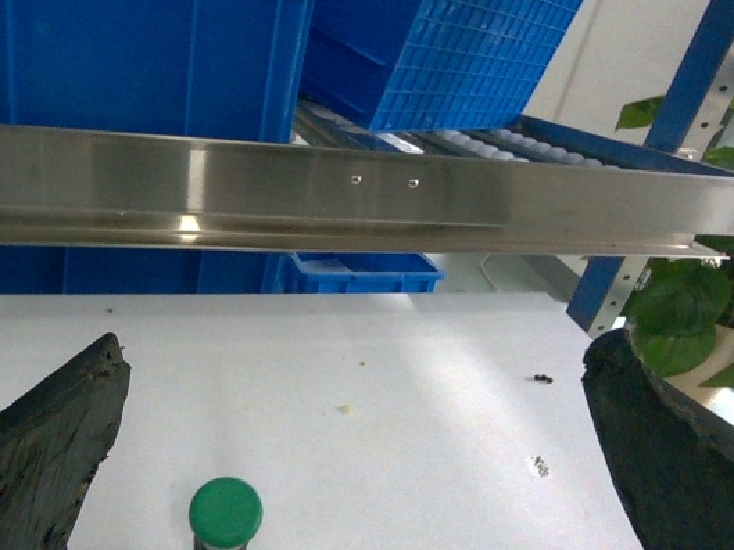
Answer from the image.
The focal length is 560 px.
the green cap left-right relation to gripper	left
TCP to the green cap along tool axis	3.8 inches
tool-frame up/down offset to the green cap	down by 7.8 inches
